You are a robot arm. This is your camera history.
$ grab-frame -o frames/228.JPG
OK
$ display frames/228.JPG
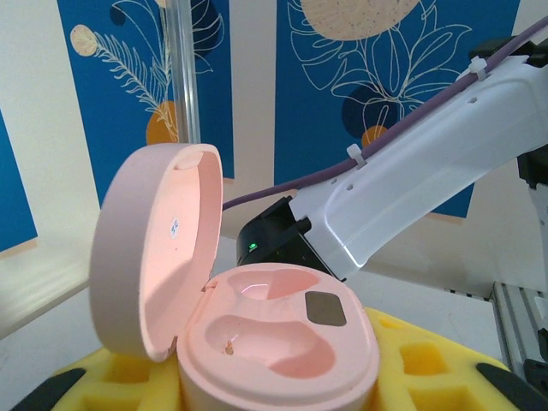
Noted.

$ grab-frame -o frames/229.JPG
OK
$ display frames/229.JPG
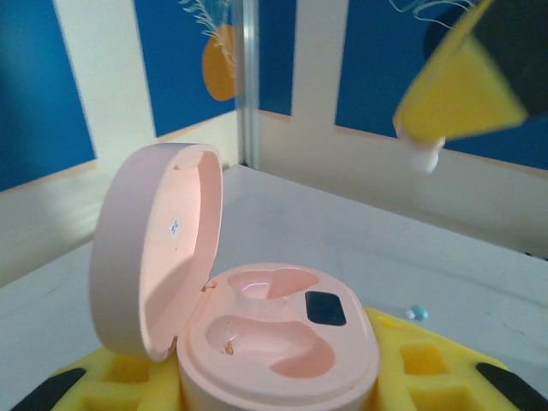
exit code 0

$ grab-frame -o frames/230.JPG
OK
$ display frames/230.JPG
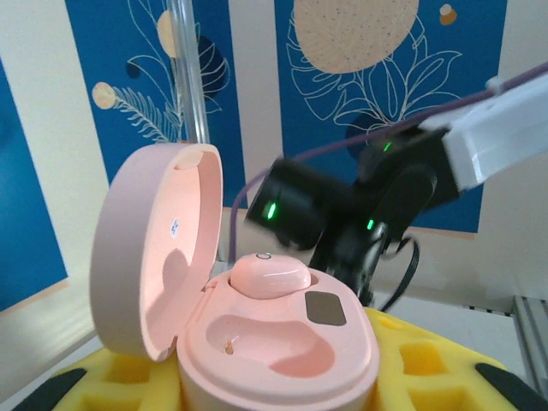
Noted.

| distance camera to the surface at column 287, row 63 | 28.7 inches |
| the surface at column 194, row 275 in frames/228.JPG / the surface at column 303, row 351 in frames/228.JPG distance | 1.6 inches |
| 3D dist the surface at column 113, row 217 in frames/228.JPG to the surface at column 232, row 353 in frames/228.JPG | 1.4 inches |
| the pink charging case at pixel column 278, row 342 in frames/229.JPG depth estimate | 2.7 inches |
